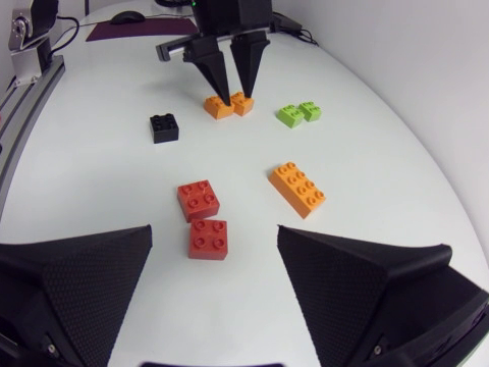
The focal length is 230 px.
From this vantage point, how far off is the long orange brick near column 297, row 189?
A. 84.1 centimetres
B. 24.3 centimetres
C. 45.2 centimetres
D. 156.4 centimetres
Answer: B. 24.3 centimetres
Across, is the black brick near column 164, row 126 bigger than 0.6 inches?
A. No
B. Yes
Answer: B. Yes
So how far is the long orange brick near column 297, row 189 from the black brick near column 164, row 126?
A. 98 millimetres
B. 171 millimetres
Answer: B. 171 millimetres
